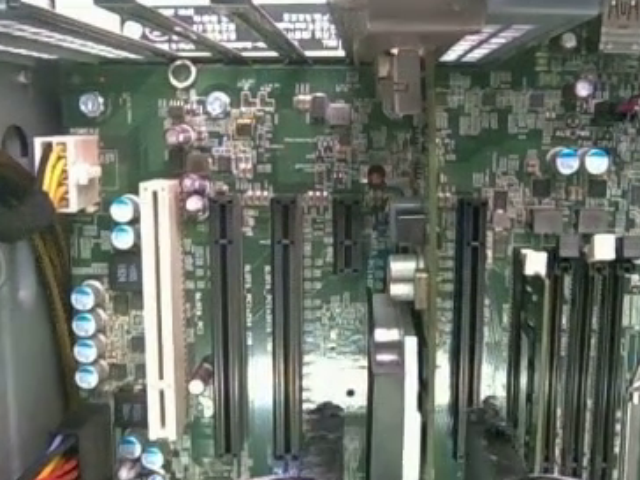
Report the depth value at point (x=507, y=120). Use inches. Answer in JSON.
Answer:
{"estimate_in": 9}
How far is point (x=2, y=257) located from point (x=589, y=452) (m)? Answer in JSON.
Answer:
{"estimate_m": 0.20}
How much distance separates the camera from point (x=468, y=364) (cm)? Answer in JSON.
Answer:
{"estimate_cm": 23}
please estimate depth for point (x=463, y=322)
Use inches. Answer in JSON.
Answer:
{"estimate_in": 9}
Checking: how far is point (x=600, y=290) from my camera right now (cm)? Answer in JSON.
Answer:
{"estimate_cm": 23}
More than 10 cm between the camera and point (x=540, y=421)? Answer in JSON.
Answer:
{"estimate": true}
